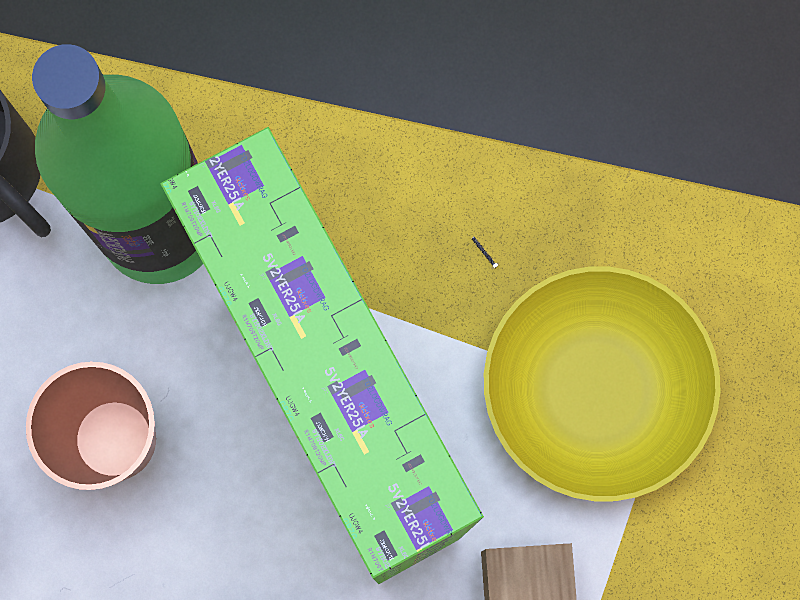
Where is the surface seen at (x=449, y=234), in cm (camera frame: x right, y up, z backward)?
(3.1, 4.1, -104.6)

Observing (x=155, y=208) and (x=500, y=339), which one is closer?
(x=155, y=208)

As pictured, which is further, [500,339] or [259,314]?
[500,339]

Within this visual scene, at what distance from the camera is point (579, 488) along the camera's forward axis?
3.247 feet

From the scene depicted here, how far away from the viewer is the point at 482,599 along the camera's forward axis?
1006 millimetres

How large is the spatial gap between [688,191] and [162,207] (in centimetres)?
35.1

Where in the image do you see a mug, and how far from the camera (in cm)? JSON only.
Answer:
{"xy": [18, 170], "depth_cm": 100.1}

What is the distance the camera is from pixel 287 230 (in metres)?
0.748

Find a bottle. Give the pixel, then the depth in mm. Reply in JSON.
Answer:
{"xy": [114, 163], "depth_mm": 823}

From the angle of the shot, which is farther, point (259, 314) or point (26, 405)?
point (26, 405)

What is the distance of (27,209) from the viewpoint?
0.974 m

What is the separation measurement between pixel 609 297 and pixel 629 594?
17.9 centimetres

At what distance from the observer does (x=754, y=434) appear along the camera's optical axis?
1.025 m

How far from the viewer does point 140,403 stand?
0.981 m

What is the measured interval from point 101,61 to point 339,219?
0.183 meters

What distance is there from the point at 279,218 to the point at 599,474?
0.340 metres

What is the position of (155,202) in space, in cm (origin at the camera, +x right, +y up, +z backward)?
(-12.6, 5.0, -86.3)

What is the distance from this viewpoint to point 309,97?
6.649ft

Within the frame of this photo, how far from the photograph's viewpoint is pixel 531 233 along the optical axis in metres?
1.046
